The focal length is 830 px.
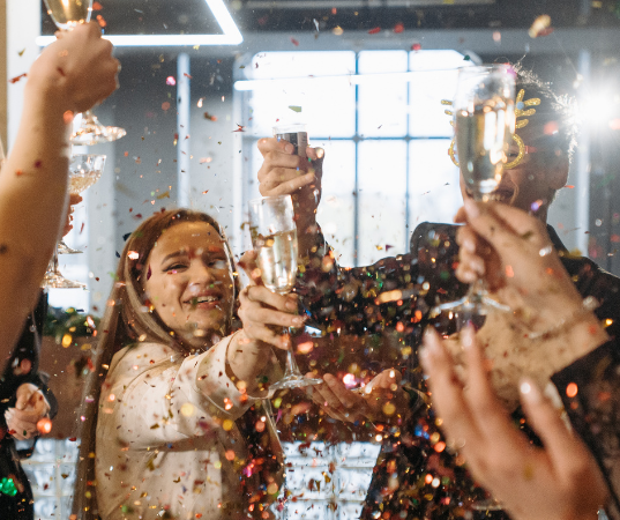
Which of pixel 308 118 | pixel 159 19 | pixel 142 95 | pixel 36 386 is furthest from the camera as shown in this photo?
pixel 142 95

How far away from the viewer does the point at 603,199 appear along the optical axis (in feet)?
27.8

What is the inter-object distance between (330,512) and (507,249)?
4.92ft

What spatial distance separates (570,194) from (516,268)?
29.6 ft

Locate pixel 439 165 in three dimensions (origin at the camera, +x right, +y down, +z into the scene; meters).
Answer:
(1.71, -1.24, 11.30)

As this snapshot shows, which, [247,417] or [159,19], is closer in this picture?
[247,417]

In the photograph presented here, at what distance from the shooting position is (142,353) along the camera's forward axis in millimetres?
1323

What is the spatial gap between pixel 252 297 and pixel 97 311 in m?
2.44

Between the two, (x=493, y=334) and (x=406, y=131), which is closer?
(x=493, y=334)

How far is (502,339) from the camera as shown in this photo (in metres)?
1.03

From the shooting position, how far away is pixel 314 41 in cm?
874

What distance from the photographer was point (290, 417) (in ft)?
5.55

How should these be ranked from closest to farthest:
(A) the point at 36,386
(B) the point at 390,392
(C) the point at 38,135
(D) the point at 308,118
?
(C) the point at 38,135
(B) the point at 390,392
(A) the point at 36,386
(D) the point at 308,118

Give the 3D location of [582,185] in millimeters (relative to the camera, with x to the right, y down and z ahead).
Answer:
(2751, -744, 8670)

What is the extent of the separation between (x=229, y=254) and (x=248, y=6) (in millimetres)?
6542

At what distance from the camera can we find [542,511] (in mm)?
541

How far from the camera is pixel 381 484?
4.12 feet

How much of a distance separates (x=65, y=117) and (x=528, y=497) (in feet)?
1.28

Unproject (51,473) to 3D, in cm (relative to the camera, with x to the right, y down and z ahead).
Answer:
(-77, 64, 241)

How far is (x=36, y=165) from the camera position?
0.52 meters

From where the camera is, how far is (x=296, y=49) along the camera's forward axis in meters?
8.05

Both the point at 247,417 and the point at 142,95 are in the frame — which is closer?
the point at 247,417

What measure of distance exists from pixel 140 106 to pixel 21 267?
918 centimetres
